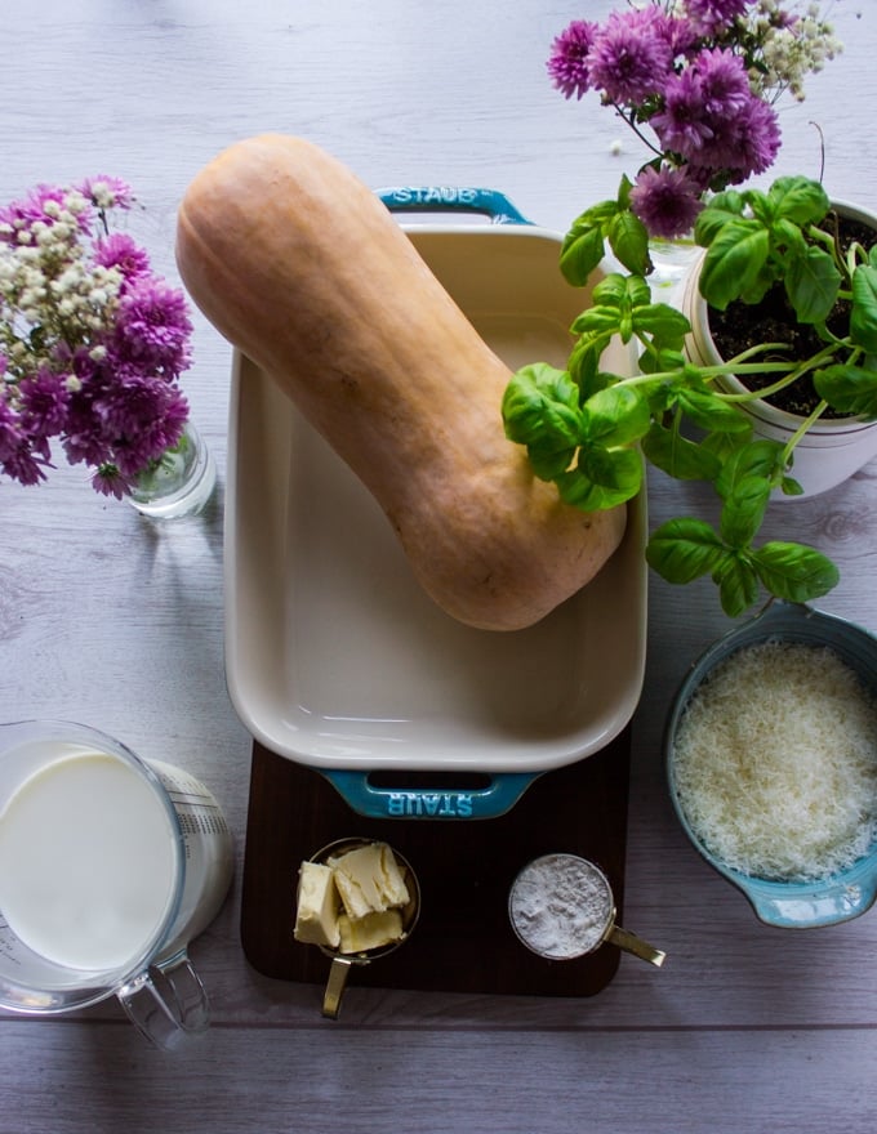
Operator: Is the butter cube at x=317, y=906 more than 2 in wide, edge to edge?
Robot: No.
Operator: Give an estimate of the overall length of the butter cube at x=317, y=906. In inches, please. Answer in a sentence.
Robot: Measured end to end, the butter cube at x=317, y=906 is approximately 1.7 in.
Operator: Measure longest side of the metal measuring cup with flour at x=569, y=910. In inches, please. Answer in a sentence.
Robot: The true length of the metal measuring cup with flour at x=569, y=910, not its pixel size, is 3.7 in.
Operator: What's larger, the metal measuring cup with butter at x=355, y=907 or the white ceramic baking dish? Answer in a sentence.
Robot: Of the metal measuring cup with butter at x=355, y=907 and the white ceramic baking dish, the object with the longer maximum extent is the white ceramic baking dish.
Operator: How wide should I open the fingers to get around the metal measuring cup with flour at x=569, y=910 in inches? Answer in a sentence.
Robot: The real-world width of the metal measuring cup with flour at x=569, y=910 is close to 2.3 in.
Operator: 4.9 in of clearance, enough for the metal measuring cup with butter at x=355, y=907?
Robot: Yes.
